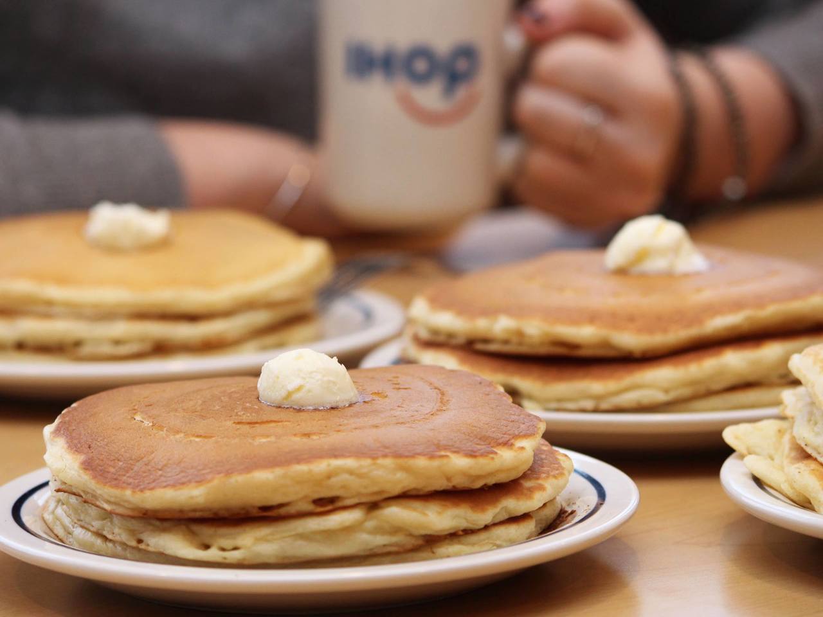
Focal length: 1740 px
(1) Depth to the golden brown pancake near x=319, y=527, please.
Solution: 39.6cm
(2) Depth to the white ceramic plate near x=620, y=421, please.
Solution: 49.1cm
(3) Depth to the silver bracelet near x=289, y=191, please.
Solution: 90.9cm
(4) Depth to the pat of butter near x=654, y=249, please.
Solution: 55.9cm
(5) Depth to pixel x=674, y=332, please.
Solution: 50.8cm
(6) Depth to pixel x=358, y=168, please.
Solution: 75.2cm
